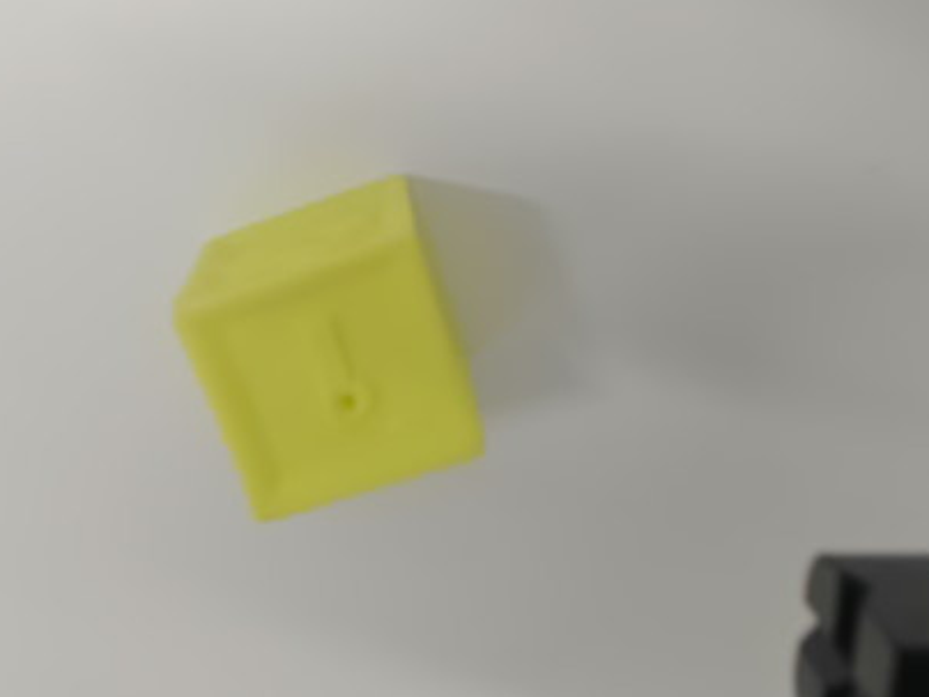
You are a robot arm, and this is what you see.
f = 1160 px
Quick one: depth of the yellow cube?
9.5 inches
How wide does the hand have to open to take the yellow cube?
2.1 inches
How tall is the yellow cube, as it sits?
2.1 inches
